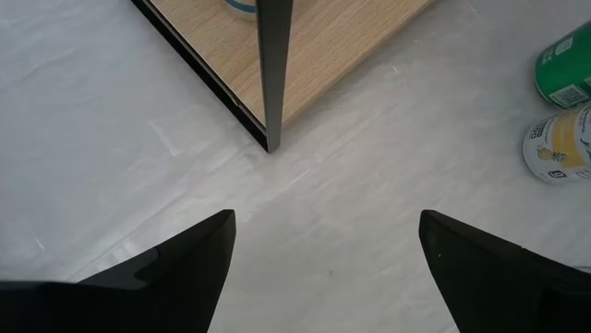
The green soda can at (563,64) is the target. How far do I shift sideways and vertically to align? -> Move 20.0cm right and 5.4cm up.
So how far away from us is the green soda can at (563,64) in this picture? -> Looks like 23.5cm.
